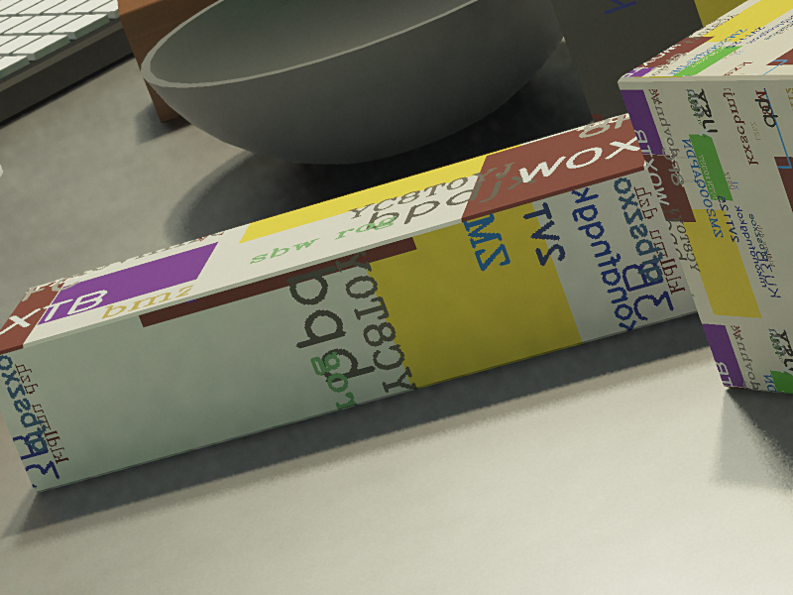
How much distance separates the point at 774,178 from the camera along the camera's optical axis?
2.263 feet

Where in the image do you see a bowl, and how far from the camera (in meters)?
[352, 86], 0.959 meters

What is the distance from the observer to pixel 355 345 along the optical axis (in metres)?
0.804

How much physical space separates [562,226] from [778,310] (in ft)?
0.289

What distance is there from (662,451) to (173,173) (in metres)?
0.389

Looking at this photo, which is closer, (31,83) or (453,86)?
(453,86)

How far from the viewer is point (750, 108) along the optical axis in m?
0.685

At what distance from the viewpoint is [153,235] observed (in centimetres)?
101.6

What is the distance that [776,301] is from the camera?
708mm

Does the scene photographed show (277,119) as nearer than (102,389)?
No

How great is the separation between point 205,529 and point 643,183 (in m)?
0.129

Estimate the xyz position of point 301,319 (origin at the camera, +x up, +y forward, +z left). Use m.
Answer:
(-0.005, 0.804, 0.023)

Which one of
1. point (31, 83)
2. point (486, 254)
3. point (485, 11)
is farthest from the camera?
point (31, 83)

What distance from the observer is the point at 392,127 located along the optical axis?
97.7 cm

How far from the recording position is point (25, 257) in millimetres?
1044

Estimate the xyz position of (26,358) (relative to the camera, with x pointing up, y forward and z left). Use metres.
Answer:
(-0.015, 0.819, 0.091)

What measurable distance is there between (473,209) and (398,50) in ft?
0.558

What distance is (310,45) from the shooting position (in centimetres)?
107.9
